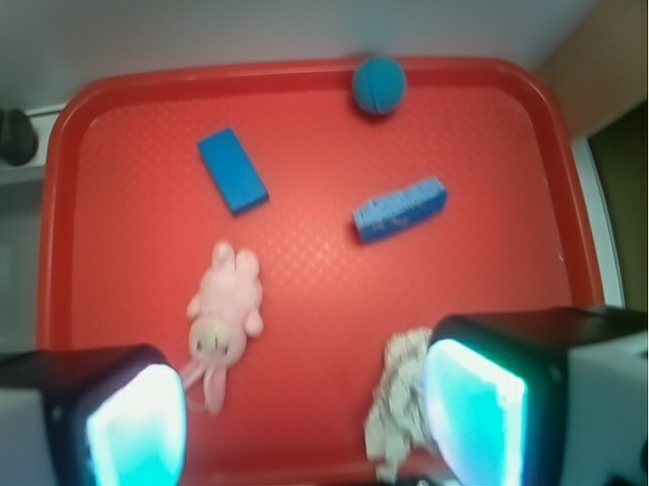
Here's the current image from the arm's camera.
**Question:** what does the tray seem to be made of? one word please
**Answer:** plastic

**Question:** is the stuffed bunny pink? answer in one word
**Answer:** yes

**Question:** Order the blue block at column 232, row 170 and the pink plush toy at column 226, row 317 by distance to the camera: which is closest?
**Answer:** Checking the blue block at column 232, row 170 against the pink plush toy at column 226, row 317, the one with less depth is the pink plush toy.

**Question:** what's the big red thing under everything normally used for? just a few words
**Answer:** carrying food or dishes

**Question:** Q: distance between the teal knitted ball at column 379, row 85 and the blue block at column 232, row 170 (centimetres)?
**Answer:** A string stretched from the teal knitted ball at column 379, row 85 to the blue block at column 232, row 170 would measure 12.7 cm.

